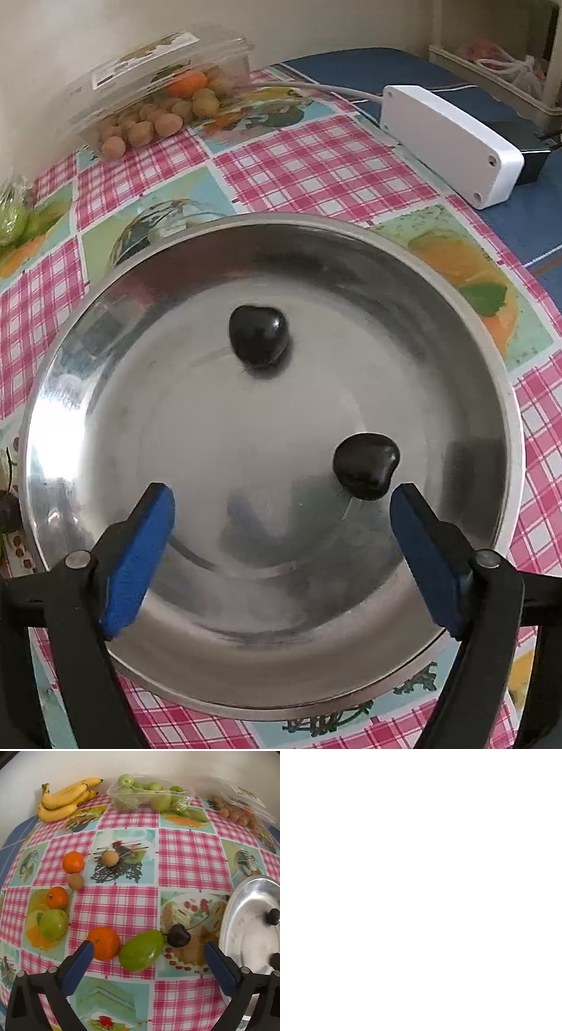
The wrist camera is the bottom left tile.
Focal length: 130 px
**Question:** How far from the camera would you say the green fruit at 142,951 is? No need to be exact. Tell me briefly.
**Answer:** Around 123 mm.

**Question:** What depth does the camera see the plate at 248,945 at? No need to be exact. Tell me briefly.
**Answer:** 138 mm or so.

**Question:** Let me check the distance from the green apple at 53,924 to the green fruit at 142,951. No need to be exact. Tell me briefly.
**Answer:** Just about 118 mm.

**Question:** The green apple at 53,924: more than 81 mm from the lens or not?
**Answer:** Yes

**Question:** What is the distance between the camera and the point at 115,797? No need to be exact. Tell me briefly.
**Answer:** It's 218 mm away.

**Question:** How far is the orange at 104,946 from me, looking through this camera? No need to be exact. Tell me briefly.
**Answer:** Its depth is about 126 mm.

